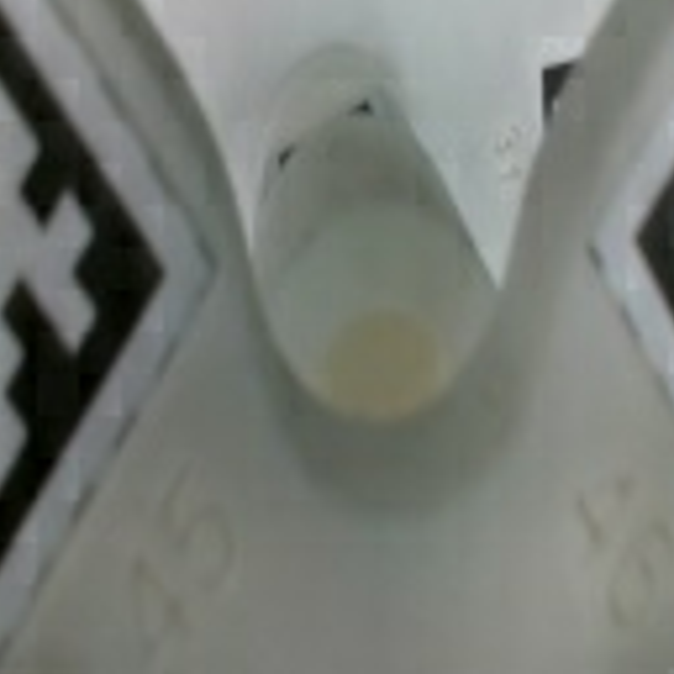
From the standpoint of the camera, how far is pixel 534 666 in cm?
7.2

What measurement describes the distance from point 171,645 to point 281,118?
135 mm

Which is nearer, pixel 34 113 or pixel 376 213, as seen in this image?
pixel 34 113

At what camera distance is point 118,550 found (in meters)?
0.066

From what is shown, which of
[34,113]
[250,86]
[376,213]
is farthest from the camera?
[250,86]

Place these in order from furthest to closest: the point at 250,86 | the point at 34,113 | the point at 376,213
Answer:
1. the point at 250,86
2. the point at 376,213
3. the point at 34,113

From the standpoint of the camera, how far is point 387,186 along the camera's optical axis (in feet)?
0.399

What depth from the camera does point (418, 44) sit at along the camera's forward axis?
20.5cm

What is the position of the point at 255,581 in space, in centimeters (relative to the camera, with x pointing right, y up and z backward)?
(-0.7, -1.1, -6.8)

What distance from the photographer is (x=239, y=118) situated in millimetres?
205

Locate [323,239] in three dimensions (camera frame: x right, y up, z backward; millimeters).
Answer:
(-2, 8, -116)

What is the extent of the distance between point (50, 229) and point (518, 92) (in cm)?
16.6

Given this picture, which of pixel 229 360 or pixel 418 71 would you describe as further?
pixel 418 71

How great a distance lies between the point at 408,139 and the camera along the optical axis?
0.501 ft

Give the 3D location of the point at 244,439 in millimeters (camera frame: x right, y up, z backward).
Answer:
(-7, -4, -65)

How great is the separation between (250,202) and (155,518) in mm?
145

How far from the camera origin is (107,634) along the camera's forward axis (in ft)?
0.223

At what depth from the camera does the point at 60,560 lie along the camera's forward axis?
0.215 ft

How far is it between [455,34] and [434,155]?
1.8 centimetres

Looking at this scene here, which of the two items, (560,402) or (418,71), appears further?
(418,71)

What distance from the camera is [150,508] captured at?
65 millimetres

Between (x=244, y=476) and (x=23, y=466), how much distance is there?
17mm
